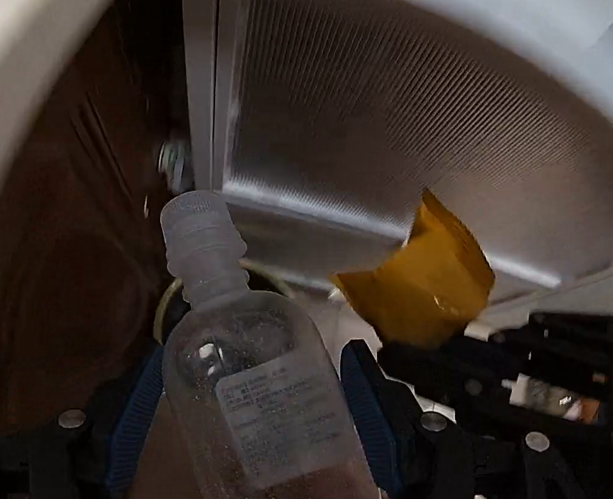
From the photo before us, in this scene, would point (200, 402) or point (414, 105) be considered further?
point (414, 105)

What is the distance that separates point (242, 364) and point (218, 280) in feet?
0.092

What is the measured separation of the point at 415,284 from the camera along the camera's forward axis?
13.6 centimetres

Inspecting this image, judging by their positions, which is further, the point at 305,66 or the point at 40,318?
the point at 305,66

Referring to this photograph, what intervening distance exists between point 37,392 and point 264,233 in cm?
38.8

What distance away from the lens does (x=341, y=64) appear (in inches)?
9.01

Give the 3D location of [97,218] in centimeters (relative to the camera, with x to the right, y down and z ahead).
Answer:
(-16.2, -2.5, 26.0)

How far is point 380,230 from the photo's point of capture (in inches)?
18.07

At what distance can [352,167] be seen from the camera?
0.350m

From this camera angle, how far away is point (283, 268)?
27.54 inches

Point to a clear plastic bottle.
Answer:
(262, 407)

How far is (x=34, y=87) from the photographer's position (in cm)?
10.9

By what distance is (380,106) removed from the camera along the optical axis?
0.262 metres

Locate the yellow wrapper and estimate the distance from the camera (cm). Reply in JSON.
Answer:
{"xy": [420, 292], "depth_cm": 13.5}

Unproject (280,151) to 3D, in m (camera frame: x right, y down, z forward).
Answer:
(-0.023, -0.093, 0.346)

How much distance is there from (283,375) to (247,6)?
0.664 feet

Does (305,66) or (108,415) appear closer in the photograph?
(108,415)

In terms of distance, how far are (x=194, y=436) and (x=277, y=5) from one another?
0.219m

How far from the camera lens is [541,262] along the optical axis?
0.457 meters

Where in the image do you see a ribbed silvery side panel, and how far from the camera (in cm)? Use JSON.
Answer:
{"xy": [402, 115], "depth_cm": 26.7}
